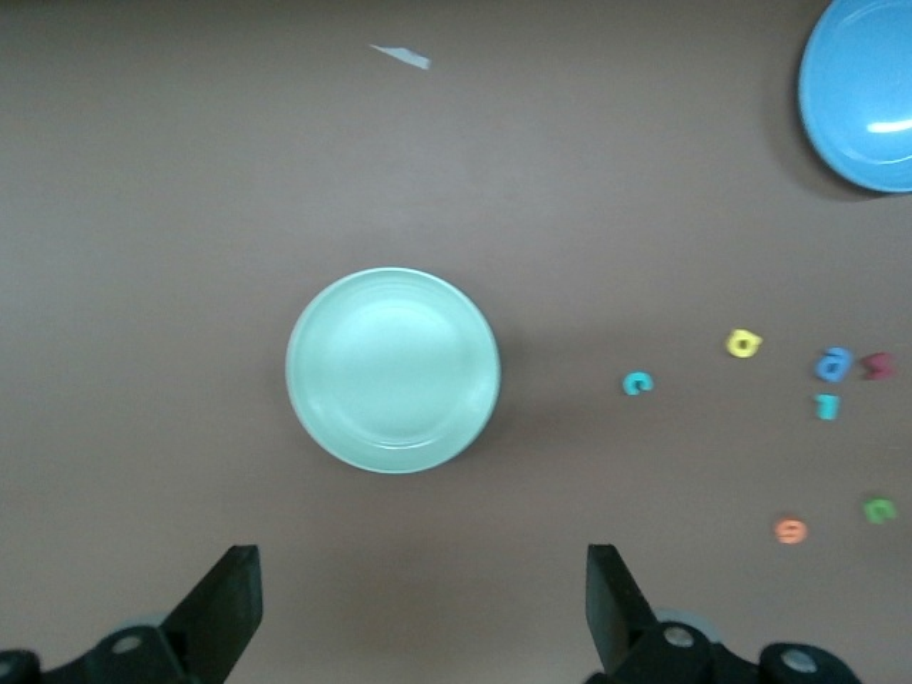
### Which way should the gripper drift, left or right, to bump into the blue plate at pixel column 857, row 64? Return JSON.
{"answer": "right"}

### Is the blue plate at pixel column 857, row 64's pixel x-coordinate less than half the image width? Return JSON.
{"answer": "no"}

